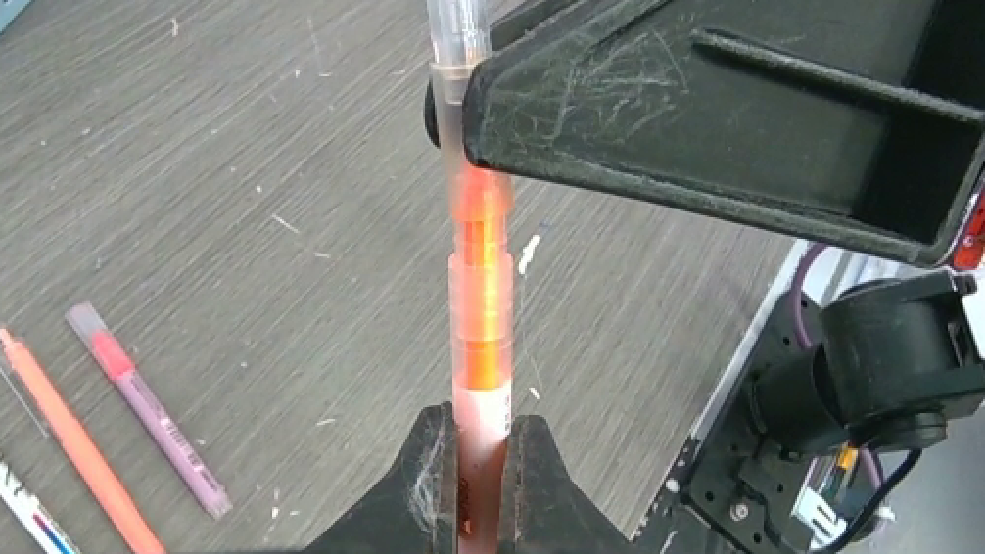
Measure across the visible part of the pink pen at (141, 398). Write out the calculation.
Physical size ~ 11.9 cm
Opposite edges: (74, 306), (224, 511)
Apparent size = sqrt((224 - 74)**2 + (511 - 306)**2) = 254 px
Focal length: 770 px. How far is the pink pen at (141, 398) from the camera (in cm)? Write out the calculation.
Depth = focal length * physical size / apparent size = 770 * 11.9 / 254 = 36.1 cm
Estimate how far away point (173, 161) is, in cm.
41.1
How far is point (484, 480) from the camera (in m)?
0.11
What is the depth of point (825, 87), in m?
0.12
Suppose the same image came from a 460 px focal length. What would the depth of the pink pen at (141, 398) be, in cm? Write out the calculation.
Depth = focal length * physical size / apparent size = 460 * 11.9 / 254 = 21.6 cm
